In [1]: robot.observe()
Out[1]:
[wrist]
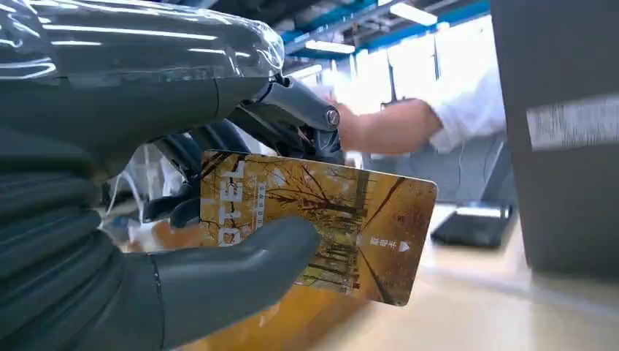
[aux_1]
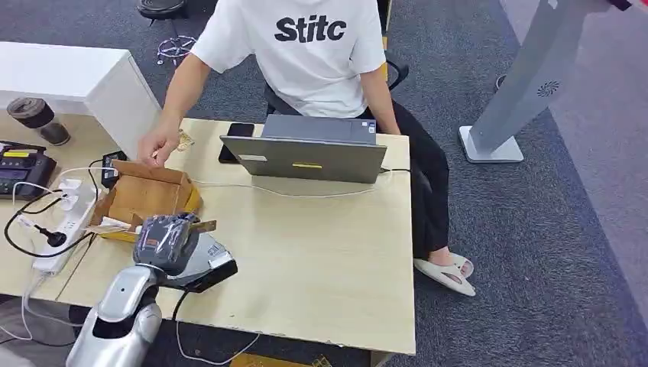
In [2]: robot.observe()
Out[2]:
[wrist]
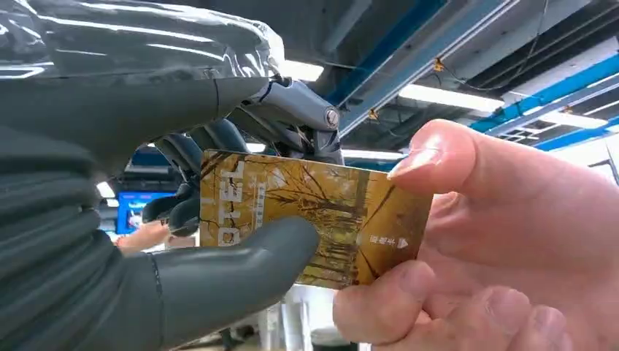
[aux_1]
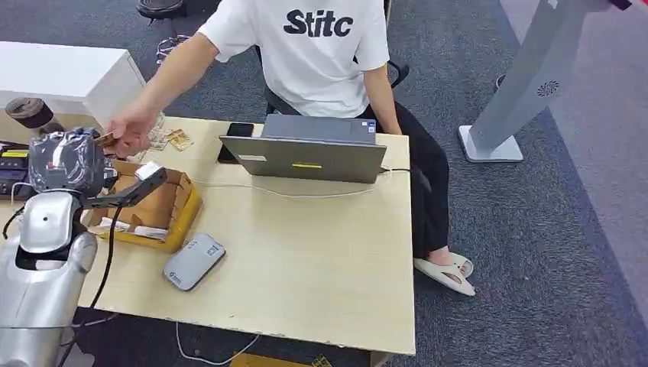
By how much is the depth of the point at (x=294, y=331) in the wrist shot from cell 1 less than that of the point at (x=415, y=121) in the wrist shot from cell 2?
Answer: 3.553 metres.
